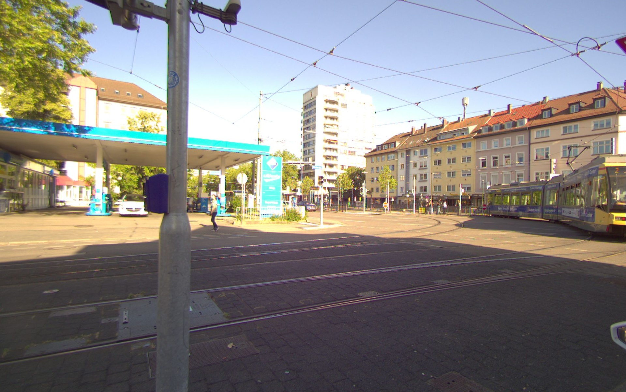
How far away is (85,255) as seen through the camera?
729cm

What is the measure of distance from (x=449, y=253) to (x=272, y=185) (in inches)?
524

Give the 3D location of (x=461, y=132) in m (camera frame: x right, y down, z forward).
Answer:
(30.09, -13.04, 66.26)

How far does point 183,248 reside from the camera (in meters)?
8.55

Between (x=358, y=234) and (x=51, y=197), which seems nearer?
(x=358, y=234)

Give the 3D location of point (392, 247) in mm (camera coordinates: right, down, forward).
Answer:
(2233, 1360, 9314)

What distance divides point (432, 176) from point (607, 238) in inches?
2440

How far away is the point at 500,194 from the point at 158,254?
1345 inches

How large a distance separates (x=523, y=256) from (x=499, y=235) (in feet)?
16.8

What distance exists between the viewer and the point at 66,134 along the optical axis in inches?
718

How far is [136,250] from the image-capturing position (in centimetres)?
803

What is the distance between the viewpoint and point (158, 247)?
28.5 ft

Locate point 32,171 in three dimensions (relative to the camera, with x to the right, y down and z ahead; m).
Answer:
(-25.28, -2.35, 28.68)

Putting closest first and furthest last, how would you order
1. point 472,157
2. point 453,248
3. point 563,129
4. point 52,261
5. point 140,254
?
point 52,261, point 140,254, point 453,248, point 563,129, point 472,157

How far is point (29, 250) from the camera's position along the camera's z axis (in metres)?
8.26

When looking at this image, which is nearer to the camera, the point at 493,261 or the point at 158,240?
the point at 493,261

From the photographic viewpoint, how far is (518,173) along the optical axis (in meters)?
56.6

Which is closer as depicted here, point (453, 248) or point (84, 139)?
point (453, 248)

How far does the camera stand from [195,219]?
1880 centimetres

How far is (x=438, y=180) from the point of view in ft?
231

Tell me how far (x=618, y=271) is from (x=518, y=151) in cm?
5868

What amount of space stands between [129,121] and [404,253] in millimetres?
54689

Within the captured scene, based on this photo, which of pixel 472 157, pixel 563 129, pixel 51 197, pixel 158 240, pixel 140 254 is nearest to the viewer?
pixel 140 254
